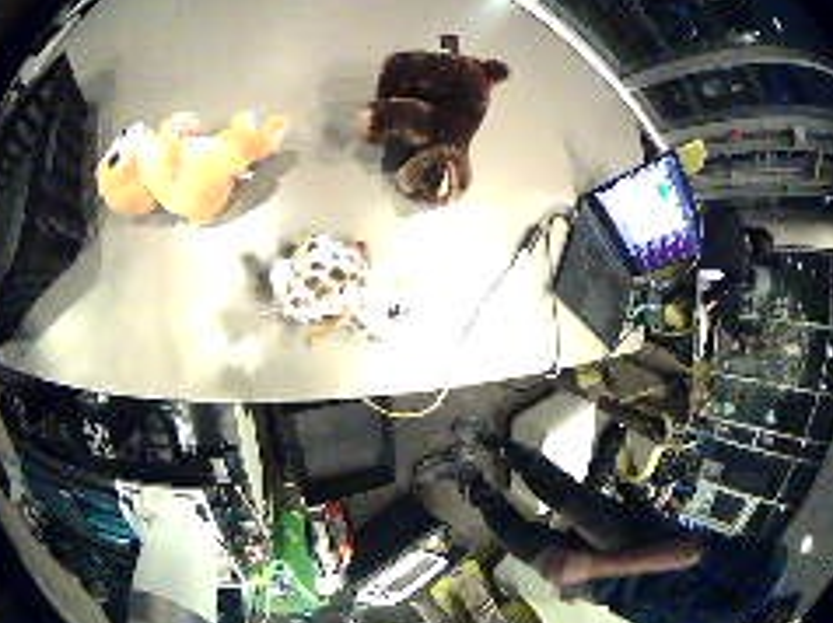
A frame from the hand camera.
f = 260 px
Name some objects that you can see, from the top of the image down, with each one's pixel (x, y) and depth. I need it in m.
dark brown plush toy: [428, 110], 0.244 m
laptop: [624, 239], 0.573 m
white brown spotted plush: [323, 285], 0.230 m
black office chair: [330, 449], 0.943 m

